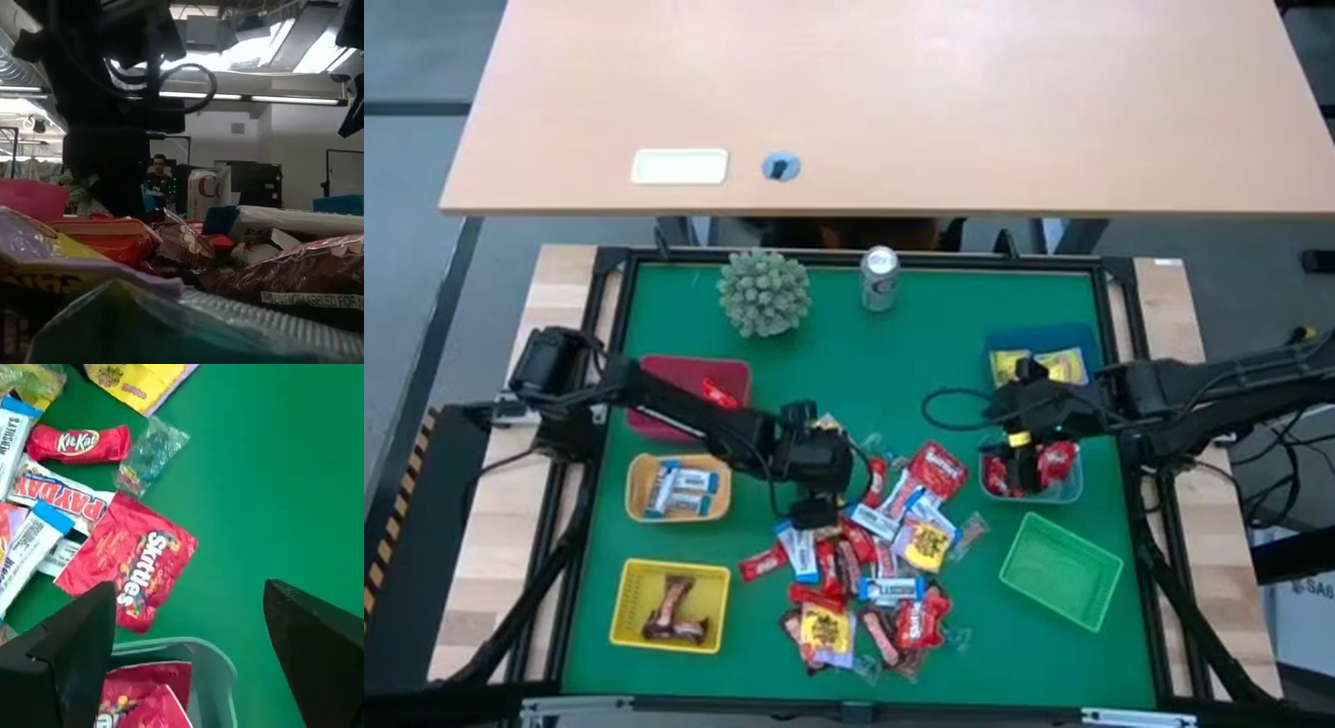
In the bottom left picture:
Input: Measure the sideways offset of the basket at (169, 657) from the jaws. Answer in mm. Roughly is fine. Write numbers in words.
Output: Four millimetres to the left.
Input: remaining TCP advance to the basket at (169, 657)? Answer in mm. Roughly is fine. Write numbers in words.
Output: Seventy-six millimetres.
